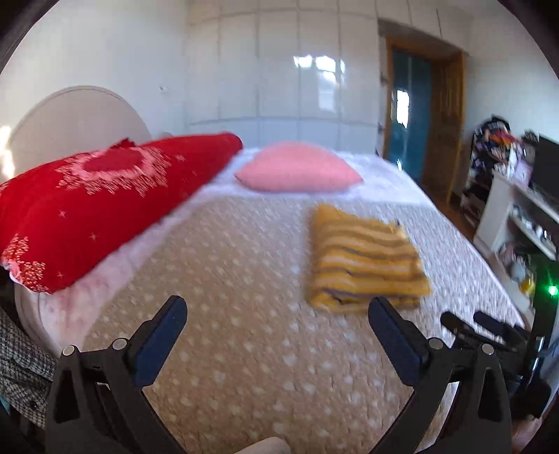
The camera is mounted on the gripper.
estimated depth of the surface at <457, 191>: 1844 millimeters.
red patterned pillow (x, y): <98, 203>
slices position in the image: Not in this picture.
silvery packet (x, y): Not in view.
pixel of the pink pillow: <297, 168>
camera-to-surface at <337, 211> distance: 479 millimeters.
